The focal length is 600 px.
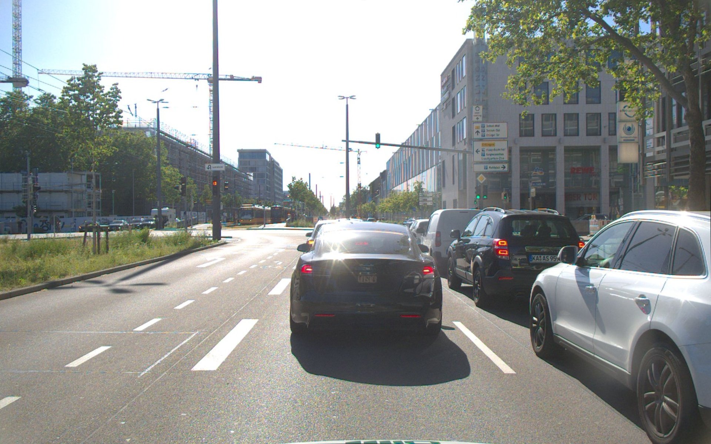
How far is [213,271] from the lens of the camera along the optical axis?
53.5ft

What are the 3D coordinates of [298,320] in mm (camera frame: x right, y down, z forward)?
(-804, 1246, 7618)

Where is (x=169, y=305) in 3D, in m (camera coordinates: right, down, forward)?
(-3.33, 1.44, 10.35)

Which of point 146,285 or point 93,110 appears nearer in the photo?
point 146,285

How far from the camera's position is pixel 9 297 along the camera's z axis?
10.6m

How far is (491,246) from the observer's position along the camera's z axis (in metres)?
10.2

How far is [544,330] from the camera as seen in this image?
22.7ft

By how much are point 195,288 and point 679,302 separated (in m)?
10.3

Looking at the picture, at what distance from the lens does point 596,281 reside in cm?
555

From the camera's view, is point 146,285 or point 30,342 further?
point 146,285

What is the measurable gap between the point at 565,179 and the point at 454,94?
17.1 meters

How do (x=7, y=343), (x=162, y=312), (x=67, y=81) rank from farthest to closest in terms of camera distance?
(x=67, y=81) > (x=162, y=312) > (x=7, y=343)

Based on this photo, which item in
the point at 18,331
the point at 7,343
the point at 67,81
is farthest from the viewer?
the point at 67,81

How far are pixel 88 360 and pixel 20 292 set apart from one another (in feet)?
18.9

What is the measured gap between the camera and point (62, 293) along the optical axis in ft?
37.9

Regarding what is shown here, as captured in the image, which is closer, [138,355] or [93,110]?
[138,355]

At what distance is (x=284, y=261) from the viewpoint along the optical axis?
20385mm

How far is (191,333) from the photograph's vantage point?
7.79 meters

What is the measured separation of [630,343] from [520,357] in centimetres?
217

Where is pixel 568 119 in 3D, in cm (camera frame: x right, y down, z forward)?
(2395, -1092, 6926)

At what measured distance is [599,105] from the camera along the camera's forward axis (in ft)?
226

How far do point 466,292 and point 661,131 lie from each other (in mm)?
21876

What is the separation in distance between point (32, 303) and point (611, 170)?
72.1 m
